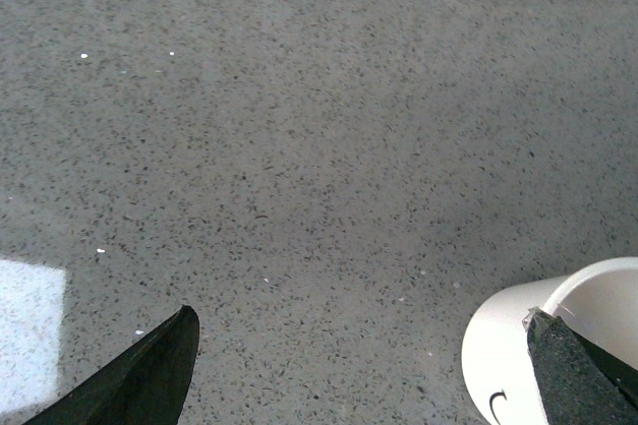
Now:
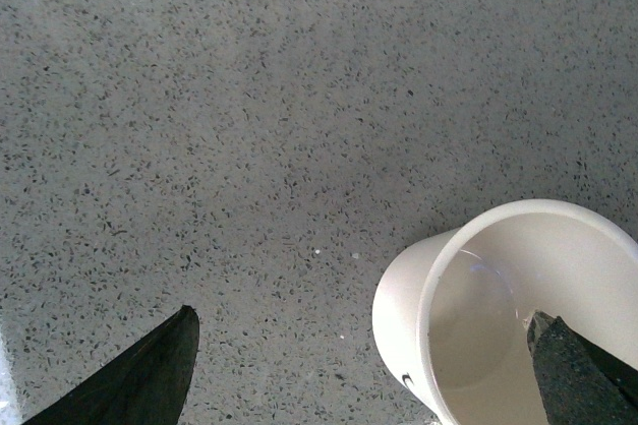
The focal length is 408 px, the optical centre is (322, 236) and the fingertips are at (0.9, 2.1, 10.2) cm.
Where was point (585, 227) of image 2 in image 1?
out of view
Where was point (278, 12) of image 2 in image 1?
[428, 66]
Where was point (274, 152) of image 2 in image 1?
[402, 179]
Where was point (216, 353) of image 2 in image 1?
[317, 339]
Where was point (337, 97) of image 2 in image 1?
[465, 145]
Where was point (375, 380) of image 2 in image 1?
[453, 402]
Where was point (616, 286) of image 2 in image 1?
out of view
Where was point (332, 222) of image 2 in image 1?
[441, 250]
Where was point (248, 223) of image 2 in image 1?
[367, 233]
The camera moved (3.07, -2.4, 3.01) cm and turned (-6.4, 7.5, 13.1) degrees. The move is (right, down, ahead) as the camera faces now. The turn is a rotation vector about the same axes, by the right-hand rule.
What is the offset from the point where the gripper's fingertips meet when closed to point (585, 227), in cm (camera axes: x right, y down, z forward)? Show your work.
In image 1: out of view, so can't triangulate
Depth ≈ 14.3 cm
Right of the camera = (x - centre x) · depth / focal length = (585 - 322) · 14.3 / 408 = 9.2 cm
Down from the camera = (y - centre y) · depth / focal length = (227 - 236) · 14.3 / 408 = -0.3 cm
From the fingertips = (right, down, depth) - fingertips = (9.2, -0.3, 14.3) - (0.9, 2.1, 10.2) = (8.3, -2.4, 4.1) cm
Would the fingertips close on that exact spot? no
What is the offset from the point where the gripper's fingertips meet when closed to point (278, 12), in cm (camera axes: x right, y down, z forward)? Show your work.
In image 1: (428, 66)
Lens distortion: small
Without the rotation = (428, 66) rotated by (6.4, -7.5, -13.1) degrees = (330, -1)
Parallax in x = 330 - 278 = 52 px
Pixels from centre = 330 - 322 = 8 px
Depth = (focal length · move right - pixels from centre · move ahead) / parallax = (408 · 3.07 - 8 · 3.01) / 52 = (1252.56 - 24.08) / 52 = 1228.48 / 52 = 23.6 cm
Right of the camera ≈ -2.6 cm
Down from the camera ≈ -13.1 cm
From the fingertips = (right, down, depth) - fingertips = (-2.6, -13.1, 23.6) - (0.9, 2.1, 10.2) = (-3.5, -15.2, 13.4) cm
Would the fingertips close on that exact spot? no
